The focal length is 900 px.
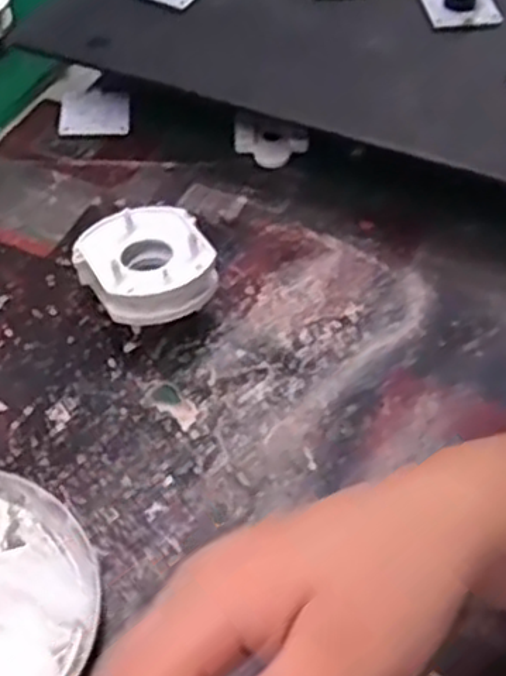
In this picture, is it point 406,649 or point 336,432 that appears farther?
point 336,432

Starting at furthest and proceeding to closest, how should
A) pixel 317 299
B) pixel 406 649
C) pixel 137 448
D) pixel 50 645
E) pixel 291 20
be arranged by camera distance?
pixel 291 20 > pixel 317 299 > pixel 137 448 > pixel 50 645 > pixel 406 649

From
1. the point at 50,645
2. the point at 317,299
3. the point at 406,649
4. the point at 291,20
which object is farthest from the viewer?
the point at 291,20

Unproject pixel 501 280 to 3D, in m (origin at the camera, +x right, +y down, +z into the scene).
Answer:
(0.132, -0.030, 0.492)

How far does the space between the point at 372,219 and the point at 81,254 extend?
0.166 meters

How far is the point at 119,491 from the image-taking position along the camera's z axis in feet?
1.299

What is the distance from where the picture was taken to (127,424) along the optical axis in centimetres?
42.0

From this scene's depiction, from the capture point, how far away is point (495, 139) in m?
0.492

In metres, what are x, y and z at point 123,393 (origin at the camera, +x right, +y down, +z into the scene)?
(-0.063, 0.027, 0.433)

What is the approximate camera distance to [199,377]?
1.439 ft

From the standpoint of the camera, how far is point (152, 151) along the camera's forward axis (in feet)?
1.821

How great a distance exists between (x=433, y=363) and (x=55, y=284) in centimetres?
20.0

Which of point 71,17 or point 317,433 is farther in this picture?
point 71,17

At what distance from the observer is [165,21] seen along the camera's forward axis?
575 mm

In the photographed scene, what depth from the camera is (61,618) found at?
35.2cm

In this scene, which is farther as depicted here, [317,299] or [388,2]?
[388,2]

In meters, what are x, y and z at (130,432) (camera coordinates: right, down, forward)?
(-0.057, 0.044, 0.417)

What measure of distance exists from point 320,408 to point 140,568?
0.377 ft

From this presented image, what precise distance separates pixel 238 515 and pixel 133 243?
0.154 metres

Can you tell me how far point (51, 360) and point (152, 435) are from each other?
0.069 metres

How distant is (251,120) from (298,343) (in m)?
0.166

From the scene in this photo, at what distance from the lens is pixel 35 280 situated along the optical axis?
481mm

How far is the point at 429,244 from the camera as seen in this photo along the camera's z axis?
50.5cm
